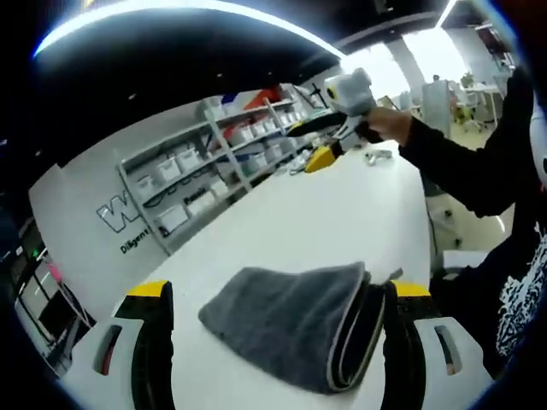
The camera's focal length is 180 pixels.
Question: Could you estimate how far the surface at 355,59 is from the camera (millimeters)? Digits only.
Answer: 3691

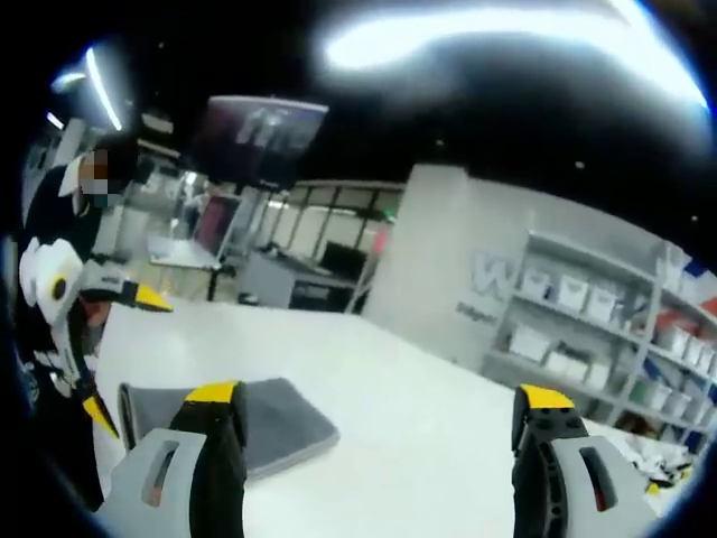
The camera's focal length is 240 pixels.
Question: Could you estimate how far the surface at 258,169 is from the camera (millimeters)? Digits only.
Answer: 665

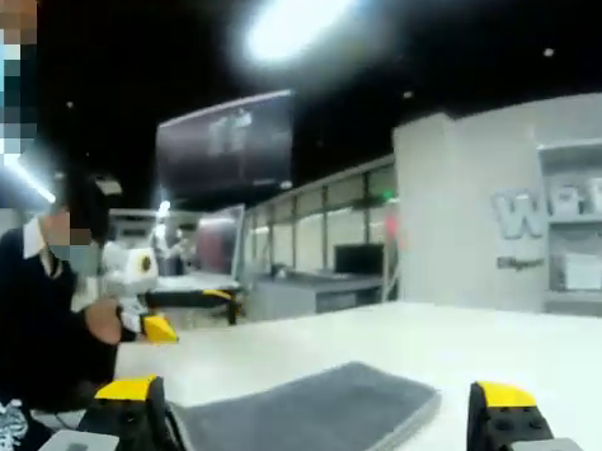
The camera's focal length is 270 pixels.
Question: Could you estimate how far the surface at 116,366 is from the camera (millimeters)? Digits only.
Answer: 357

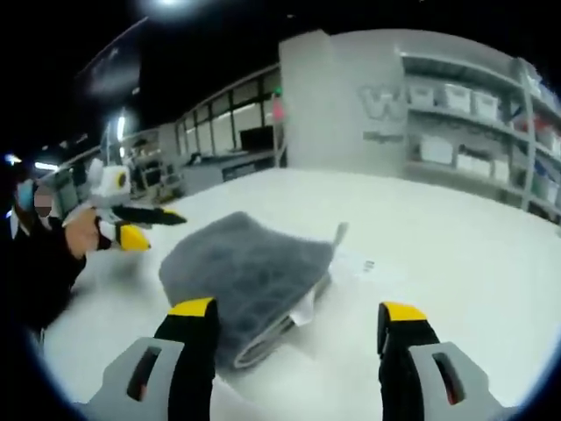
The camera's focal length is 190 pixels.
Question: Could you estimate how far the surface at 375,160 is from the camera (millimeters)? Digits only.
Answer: 2131

